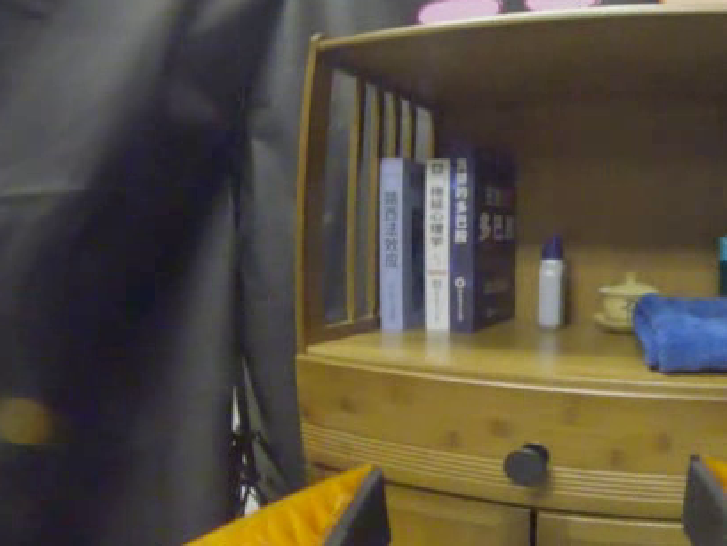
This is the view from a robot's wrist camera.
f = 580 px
When the round black knob at x=527, y=463 and the blue cap at x=553, y=251 are compared by distance to the camera, the closer is the round black knob.
Judging by eye, the spot at pixel x=576, y=329 is 72 centimeters from the camera.
The wooden countertop at x=454, y=351 sits 62 centimeters from the camera.
The z-distance from the camera to the spot at pixel x=717, y=159 is 70 centimeters.
The Euclidean distance from the wooden countertop at x=454, y=351 to the blue cap at x=553, y=251 measures 23 centimeters.
